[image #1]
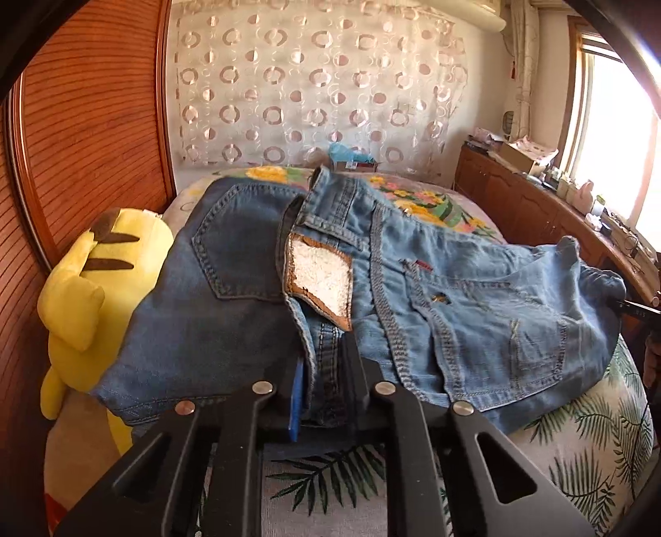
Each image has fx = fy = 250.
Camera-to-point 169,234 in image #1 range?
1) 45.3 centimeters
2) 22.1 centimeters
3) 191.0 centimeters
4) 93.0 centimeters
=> 1) 45.3 centimeters
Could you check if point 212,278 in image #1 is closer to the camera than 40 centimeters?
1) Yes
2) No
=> 1) Yes
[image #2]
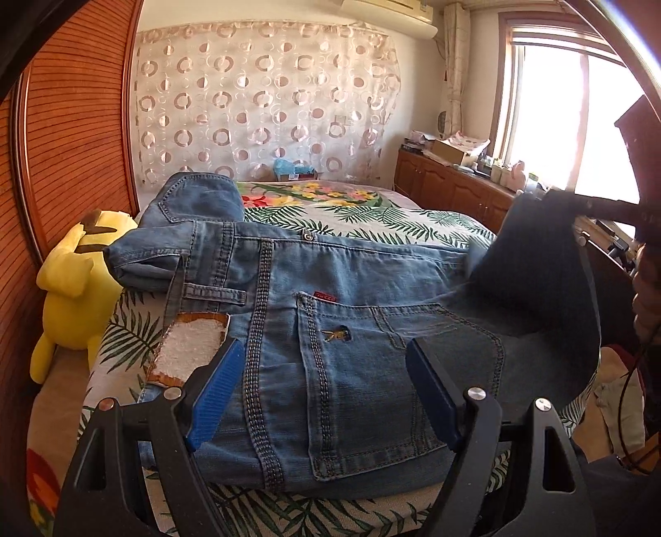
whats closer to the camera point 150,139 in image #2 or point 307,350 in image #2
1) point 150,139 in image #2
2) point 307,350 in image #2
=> 2) point 307,350 in image #2
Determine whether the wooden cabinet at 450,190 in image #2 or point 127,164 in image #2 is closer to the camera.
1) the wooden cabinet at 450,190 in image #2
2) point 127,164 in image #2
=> 2) point 127,164 in image #2
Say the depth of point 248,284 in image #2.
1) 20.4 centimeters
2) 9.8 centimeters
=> 1) 20.4 centimeters
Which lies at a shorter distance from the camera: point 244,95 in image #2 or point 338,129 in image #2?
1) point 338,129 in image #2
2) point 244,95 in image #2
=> 2) point 244,95 in image #2
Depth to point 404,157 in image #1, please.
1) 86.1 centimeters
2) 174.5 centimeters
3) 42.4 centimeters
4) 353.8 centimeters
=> 2) 174.5 centimeters
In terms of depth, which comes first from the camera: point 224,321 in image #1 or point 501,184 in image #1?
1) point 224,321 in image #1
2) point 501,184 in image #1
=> 1) point 224,321 in image #1
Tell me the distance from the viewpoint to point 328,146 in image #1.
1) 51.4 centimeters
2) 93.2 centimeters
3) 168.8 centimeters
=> 3) 168.8 centimeters
